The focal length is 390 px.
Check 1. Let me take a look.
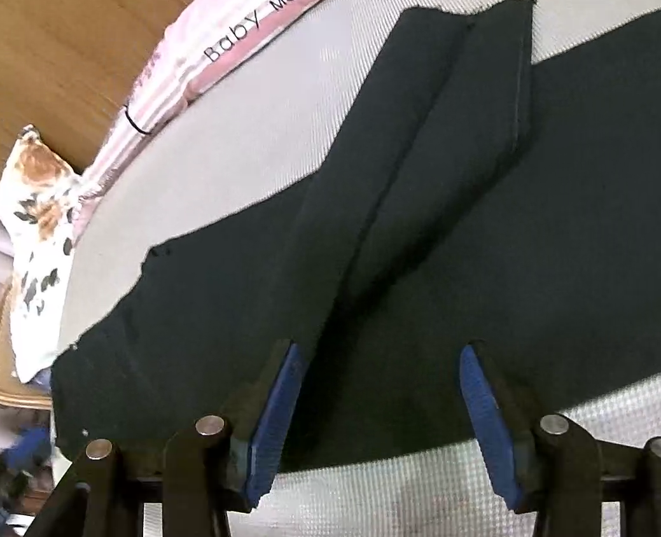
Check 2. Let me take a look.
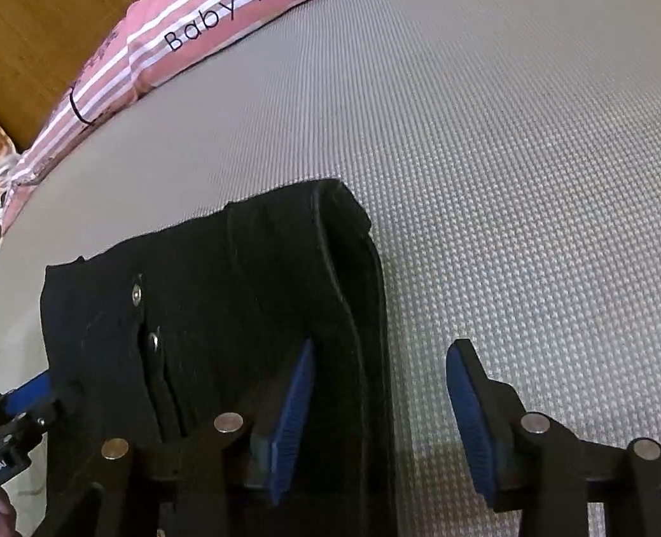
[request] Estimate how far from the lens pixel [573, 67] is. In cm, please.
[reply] Pixel [573, 67] is at a depth of 15.8 cm.
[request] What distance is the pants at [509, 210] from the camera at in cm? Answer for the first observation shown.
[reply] The depth of the pants at [509, 210] is 17.4 cm.
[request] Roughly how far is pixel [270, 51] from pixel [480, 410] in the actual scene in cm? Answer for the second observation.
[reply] Pixel [270, 51] and pixel [480, 410] are 32.8 cm apart.
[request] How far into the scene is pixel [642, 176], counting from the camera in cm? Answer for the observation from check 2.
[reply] In camera coordinates, pixel [642, 176] has a depth of 12.1 cm.
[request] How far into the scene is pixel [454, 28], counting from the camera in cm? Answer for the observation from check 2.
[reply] From where the picture was taken, pixel [454, 28] is about 21.2 cm away.
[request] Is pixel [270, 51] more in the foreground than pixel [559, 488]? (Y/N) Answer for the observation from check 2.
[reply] N
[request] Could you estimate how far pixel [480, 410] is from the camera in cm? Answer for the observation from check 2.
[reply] Pixel [480, 410] appears at a camera distance of 8.3 cm.
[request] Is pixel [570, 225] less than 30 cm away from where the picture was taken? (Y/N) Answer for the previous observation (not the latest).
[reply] Y
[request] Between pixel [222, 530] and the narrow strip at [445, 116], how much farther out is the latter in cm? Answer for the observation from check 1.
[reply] The front-to-back separation from pixel [222, 530] back to the narrow strip at [445, 116] is 15.9 cm.
